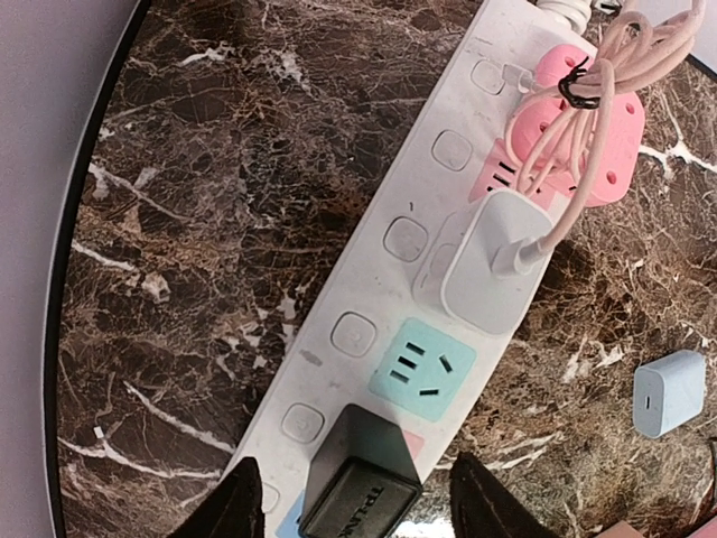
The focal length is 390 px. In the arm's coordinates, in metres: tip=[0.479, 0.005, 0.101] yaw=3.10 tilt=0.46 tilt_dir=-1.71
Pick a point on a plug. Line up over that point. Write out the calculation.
Plug: at (359, 478)
Where the gripper would land: (356, 464)
Offset right in the picture ≈ 0.000 m
Offset up in the picture ≈ -0.004 m
Picture right, in the arm's axes = (cos(yaw), sin(yaw)) = (cos(3.10), sin(3.10)) = (-0.999, 0.042)
Picture up, in the arm's axes = (-sin(yaw), cos(yaw)) = (-0.042, -0.999)
Move = offset right × picture right + offset up × picture up = 0.000 × (-0.999, 0.042) + (-0.004) × (-0.042, -0.999) = (0.000, 0.004) m
Target = tip + move = (0.479, 0.005) + (0.000, 0.004) = (0.479, 0.009) m
Distance to move = √(0.000² + 0.004²) = 0.004 m
Lined up to begin with (within 0.02 m)? 0.004 < 0.02, so yes
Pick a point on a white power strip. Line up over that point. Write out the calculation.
White power strip: at (375, 281)
Where the gripper would land: (356, 464)
Offset right in the picture ≈ 0.010 m
Offset up in the picture ≈ 0.051 m
Picture right, in the arm's axes = (cos(yaw), sin(yaw)) = (cos(3.10), sin(3.10)) = (-0.999, 0.042)
Picture up, in the arm's axes = (-sin(yaw), cos(yaw)) = (-0.042, -0.999)
Move = offset right × picture right + offset up × picture up = 0.010 × (-0.999, 0.042) + 0.051 × (-0.042, -0.999) = (-0.012, -0.051) m
Target = tip + move = (0.479, 0.005) + (-0.012, -0.051) = (0.467, -0.046) m
Distance to move = √((-0.012)² + (-0.051)²) = 0.052 m
Lined up to begin with (within 0.02 m)? 0.052 ≥ 0.02, so no
